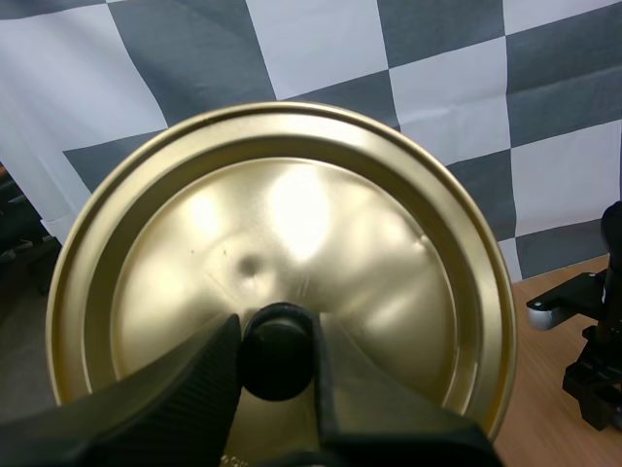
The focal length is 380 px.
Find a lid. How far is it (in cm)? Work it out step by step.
Pixel: (254, 206)
Edges: (66, 243), (507, 278)
Size in pixels = sqrt((507 - 66)**2 + (278 - 243)**2) = 442 px
Physical size ~ 16.7 cm
Depth = focal length * physical size / size in pixels = 380 * 16.7 / 442 = 14.4 cm
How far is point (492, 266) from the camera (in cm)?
14.2
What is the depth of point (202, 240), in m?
0.150
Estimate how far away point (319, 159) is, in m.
0.151
